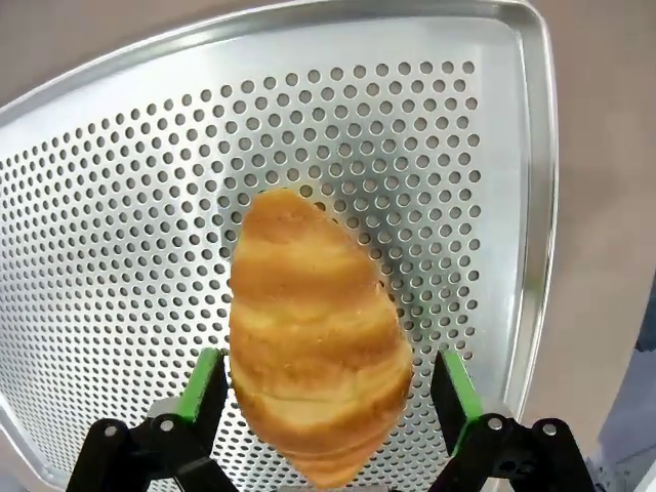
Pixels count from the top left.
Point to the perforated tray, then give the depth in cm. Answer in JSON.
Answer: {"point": [101, 205], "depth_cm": 14.4}
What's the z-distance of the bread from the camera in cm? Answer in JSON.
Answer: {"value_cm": 11.4}
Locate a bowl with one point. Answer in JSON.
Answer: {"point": null}
